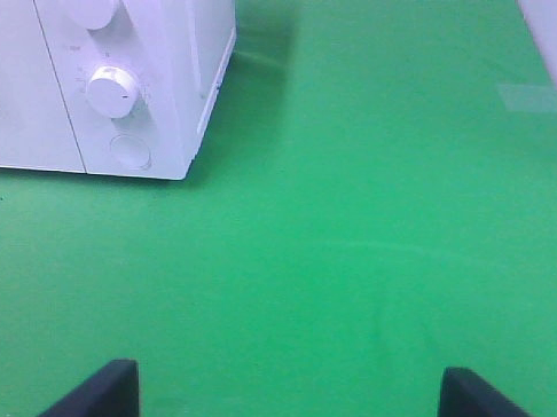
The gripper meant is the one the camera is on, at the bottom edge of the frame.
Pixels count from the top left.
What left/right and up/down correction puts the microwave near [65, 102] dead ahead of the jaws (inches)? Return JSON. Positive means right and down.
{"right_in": -7.1, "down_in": -0.8}
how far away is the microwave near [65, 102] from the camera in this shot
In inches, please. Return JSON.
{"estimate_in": 18.6}
